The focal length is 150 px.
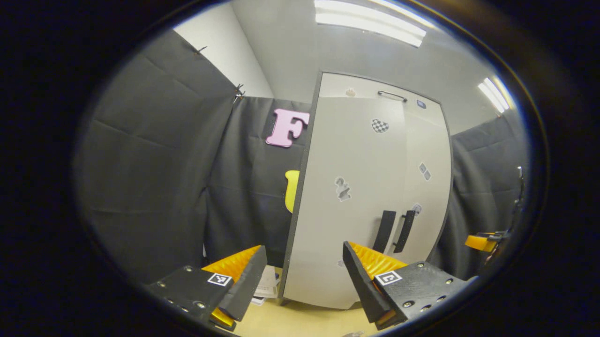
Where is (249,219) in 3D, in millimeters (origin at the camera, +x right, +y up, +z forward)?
(-321, -351, 847)

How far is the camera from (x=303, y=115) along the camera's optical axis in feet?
3.288

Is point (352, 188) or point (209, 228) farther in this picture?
point (209, 228)

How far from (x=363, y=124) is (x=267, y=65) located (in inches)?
93.13

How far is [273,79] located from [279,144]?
2046mm

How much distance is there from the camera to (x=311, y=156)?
36.3 cm

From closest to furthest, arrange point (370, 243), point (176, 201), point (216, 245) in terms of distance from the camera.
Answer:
point (370, 243)
point (176, 201)
point (216, 245)

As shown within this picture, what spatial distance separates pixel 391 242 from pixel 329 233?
0.548 feet

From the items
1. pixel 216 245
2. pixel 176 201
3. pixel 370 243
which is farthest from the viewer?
pixel 216 245

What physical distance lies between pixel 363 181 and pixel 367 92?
343 mm

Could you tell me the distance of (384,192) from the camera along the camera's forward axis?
31.7cm

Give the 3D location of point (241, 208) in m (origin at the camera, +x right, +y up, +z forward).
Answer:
(-0.371, -0.275, 0.854)

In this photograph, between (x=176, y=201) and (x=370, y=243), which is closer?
(x=370, y=243)

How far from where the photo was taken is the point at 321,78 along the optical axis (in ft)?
1.395

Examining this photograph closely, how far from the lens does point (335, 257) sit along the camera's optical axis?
0.308 metres

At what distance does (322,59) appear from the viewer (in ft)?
4.966

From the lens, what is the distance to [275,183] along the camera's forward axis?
903mm

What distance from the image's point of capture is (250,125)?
3.181ft

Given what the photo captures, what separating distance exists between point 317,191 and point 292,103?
0.953 meters

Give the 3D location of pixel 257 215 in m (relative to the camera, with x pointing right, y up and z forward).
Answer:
(-0.268, -0.318, 0.857)

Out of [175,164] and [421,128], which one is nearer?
[421,128]

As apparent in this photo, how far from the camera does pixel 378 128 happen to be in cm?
34.6

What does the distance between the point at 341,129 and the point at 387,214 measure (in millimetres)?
256
